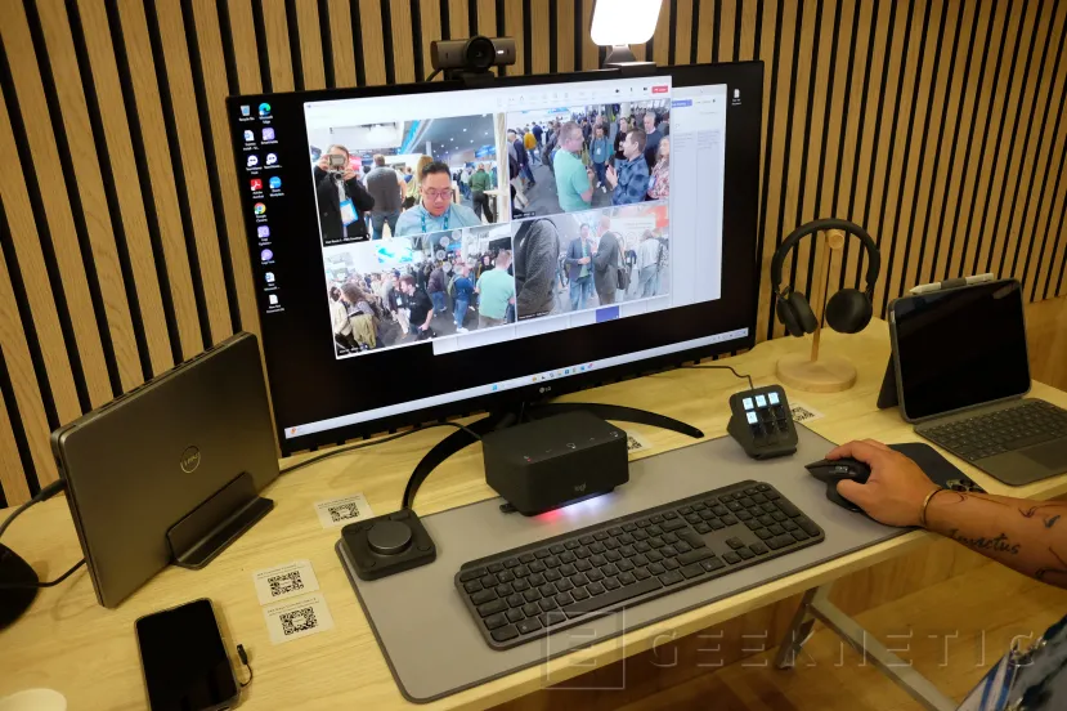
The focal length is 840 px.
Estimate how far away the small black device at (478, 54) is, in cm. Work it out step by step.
Opposite edges: (431, 61), (515, 51)
Physical size ≈ 11.7 cm
Size in pixels = √((515 − 431)² + (61 − 51)²) = 85 px
Depth = focal length × physical size / size in pixels = 840 × 11.7 / 85 = 115.6 cm
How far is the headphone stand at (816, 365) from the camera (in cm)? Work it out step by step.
Opposite edges: (820, 231), (834, 392)
Physical size ≈ 31.2 cm
Size in pixels = √((834 − 820)² + (392 − 231)²) = 162 px
Depth = focal length × physical size / size in pixels = 840 × 31.2 / 162 = 161.8 cm
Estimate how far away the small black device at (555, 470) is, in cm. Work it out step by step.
Opposite edges: (485, 479), (627, 444)
Physical size ≈ 21.0 cm
Size in pixels = √((627 − 485)² + (479 − 444)²) = 146 px
Depth = focal length × physical size / size in pixels = 840 × 21.0 / 146 = 120.8 cm
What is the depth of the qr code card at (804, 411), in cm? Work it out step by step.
Opposite edges: (791, 413), (822, 414)
Physical size ≈ 5.5 cm
Size in pixels = √((822 − 791)² + (414 − 413)²) = 31 px
Depth = focal length × physical size / size in pixels = 840 × 5.5 / 31 = 149.0 cm
